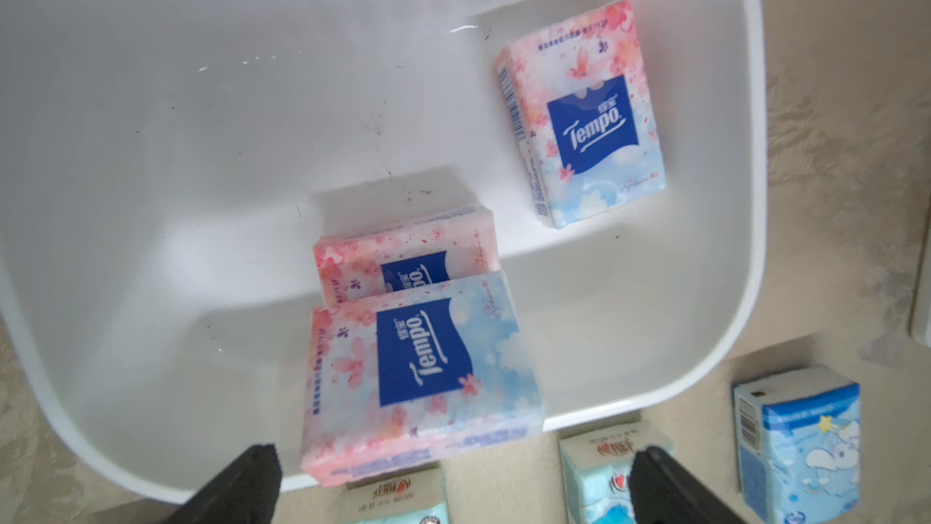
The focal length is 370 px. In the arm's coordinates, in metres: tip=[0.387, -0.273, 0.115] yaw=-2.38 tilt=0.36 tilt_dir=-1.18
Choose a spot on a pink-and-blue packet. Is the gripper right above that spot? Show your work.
Pink-and-blue packet: pixel (421, 384)
Going straight down, the gripper lands at: (451, 425)
Gap right in the image ≈ -0.009 m
Gap up in the image ≈ 0.010 m
Image right, in the arm's axes = (cos(yaw), sin(yaw)) = (cos(-2.38), sin(-2.38)) = (-0.724, -0.690)
Image up, in the arm's axes = (-sin(yaw), cos(yaw)) = (0.690, -0.724)
Move = gap right · image right + gap up · image up = -0.009 · (-0.724, -0.690) + 0.010 · (0.690, -0.724) = (0.013, -0.001) m
New position = tip + move = (0.387, -0.273) + (0.013, -0.001) = (0.400, -0.274) m
Distance to move = √(0.013² + (-0.001)²) = 0.013 m
Lined up (within 0.02 m)? 0.013 < 0.02, so yes
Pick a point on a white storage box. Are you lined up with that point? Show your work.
White storage box: pixel (211, 99)
Going straight down, the gripper lands at: (451, 425)
Gap right in the image ≈ -0.092 m
Gap up in the image ≈ 0.103 m
Image right, in the arm's axes = (cos(yaw), sin(yaw)) = (cos(-2.38), sin(-2.38)) = (-0.724, -0.690)
Image up, in the arm's axes = (-sin(yaw), cos(yaw)) = (0.690, -0.724)
Move = gap right · image right + gap up · image up = -0.092 · (-0.724, -0.690) + 0.103 · (0.690, -0.724) = (0.138, -0.011) m
New position = tip + move = (0.387, -0.273) + (0.138, -0.011) = (0.525, -0.284) m
Distance to move = √(0.138² + (-0.011)²) = 0.138 m
Lined up (within 0.02 m)? 0.138 ≥ 0.02, so no
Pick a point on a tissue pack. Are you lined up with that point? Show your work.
Tissue pack: pixel (793, 409)
Going straight down, the gripper lands at: (451, 425)
Gap right in the image ≈ 0.185 m
Gap up in the image ≈ -0.039 m, ignoring height (the point only appears above the landing spot because of the viewpoint)
Image right, in the arm's axes = (cos(yaw), sin(yaw)) = (cos(-2.38), sin(-2.38)) = (-0.724, -0.690)
Image up, in the arm's axes = (-sin(yaw), cos(yaw)) = (0.690, -0.724)
Move = gap right · image right + gap up · image up = 0.185 · (-0.724, -0.690) + (-0.039) · (0.690, -0.724) = (-0.161, -0.099) m
New position = tip + move = (0.387, -0.273) + (-0.161, -0.099) = (0.226, -0.372) m
Distance to move = √((-0.161)² + (-0.099)²) = 0.189 m
Lined up (within 0.02 m)? 0.189 ≥ 0.02, so no
